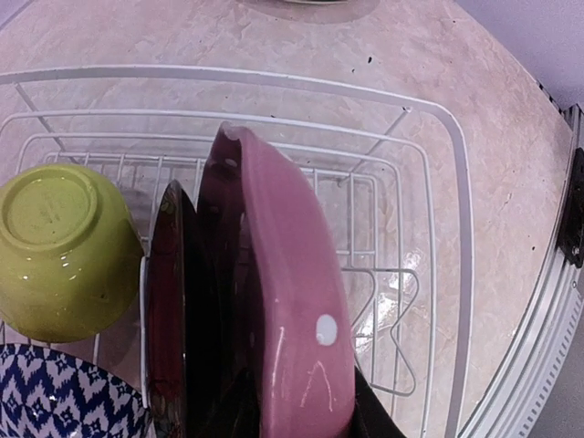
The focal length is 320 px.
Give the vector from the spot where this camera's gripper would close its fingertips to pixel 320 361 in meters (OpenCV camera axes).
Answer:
(0.004, -0.022, -0.033)

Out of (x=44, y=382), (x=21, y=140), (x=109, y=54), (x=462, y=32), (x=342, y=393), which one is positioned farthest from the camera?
(x=462, y=32)

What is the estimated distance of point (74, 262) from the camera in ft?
0.422

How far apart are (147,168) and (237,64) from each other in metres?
0.127

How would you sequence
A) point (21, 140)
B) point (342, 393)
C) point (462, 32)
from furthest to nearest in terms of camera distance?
1. point (462, 32)
2. point (21, 140)
3. point (342, 393)

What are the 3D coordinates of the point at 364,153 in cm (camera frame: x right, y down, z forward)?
(6.5, -6.0, 28.6)

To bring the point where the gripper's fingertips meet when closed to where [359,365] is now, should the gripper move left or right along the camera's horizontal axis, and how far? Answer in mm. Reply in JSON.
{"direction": "right", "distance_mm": 55}

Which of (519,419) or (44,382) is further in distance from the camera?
(519,419)

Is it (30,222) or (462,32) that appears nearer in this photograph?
(30,222)

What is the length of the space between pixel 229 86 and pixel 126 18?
0.149 meters

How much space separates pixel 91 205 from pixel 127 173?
0.105m

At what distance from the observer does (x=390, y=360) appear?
25.6cm

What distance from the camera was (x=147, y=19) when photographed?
0.266 metres

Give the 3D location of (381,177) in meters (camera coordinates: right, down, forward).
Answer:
(0.080, -0.038, 0.285)

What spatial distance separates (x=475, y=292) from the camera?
0.943 ft

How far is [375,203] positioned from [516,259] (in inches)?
7.69

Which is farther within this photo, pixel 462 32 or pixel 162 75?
pixel 462 32

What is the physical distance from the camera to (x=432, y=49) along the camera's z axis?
33.5 centimetres

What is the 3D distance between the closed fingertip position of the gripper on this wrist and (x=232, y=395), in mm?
25

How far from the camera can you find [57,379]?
0.368ft

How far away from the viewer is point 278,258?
0.222 feet

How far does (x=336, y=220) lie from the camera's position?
0.882 feet

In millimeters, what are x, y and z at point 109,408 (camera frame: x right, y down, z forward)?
(-92, 94, 124)

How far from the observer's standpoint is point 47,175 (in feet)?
0.466

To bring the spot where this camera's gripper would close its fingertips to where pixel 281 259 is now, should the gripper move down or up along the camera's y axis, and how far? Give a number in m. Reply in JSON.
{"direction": "up", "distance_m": 0.042}

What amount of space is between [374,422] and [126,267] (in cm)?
14.7

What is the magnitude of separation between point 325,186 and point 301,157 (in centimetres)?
3.2
